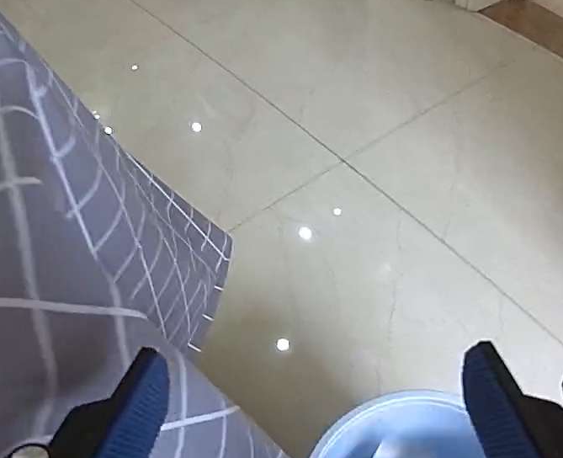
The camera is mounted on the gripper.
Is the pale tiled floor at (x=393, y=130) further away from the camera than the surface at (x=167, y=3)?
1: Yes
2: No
2: No
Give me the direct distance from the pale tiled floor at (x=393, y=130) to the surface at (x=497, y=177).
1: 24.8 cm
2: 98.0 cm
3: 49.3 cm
1: 24.8 cm
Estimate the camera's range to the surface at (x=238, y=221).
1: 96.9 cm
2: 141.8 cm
1: 96.9 cm
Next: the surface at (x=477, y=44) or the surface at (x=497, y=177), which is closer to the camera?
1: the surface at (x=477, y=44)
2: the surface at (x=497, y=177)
2: the surface at (x=497, y=177)
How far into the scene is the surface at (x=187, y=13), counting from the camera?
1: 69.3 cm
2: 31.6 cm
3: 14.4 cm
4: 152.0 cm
4: 152.0 cm
